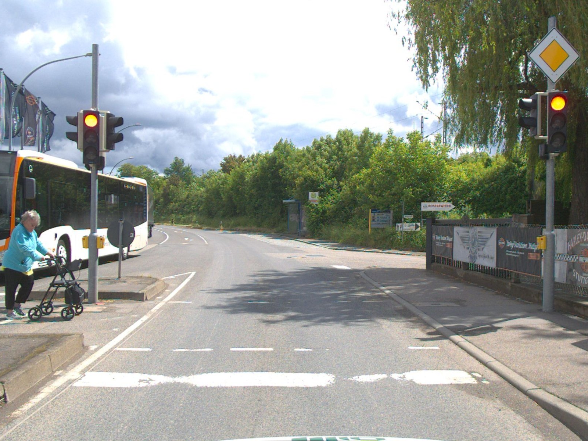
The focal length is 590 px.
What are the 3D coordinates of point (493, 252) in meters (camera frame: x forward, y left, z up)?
(12.25, -4.15, -0.63)

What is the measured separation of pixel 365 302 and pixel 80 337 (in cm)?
530

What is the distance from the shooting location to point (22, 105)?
29218 mm

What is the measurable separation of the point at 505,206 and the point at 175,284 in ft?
88.2

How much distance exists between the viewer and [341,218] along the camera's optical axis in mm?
42935

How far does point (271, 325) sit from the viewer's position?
27.8 ft

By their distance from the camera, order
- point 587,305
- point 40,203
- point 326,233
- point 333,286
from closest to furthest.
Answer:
point 587,305 < point 333,286 < point 40,203 < point 326,233

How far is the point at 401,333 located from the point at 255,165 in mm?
68468

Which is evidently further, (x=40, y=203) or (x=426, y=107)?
(x=426, y=107)

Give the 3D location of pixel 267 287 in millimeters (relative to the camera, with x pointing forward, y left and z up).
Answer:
(12960, 573, -1393)

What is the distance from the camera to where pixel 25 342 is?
6.41 m

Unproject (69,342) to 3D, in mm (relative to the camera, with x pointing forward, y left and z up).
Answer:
(6478, 2423, -1255)

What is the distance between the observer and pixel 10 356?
18.9ft

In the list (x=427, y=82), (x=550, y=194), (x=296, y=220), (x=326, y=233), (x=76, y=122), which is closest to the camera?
(x=76, y=122)

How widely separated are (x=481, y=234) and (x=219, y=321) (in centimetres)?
687

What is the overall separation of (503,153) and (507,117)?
218cm

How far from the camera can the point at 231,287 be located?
42.8ft

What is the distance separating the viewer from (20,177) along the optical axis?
530 inches

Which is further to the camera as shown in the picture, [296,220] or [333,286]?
[296,220]

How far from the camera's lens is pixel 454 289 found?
1194 centimetres

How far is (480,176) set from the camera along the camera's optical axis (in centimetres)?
3748

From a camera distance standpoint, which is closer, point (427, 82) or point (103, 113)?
point (103, 113)

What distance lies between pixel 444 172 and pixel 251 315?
28.2 metres
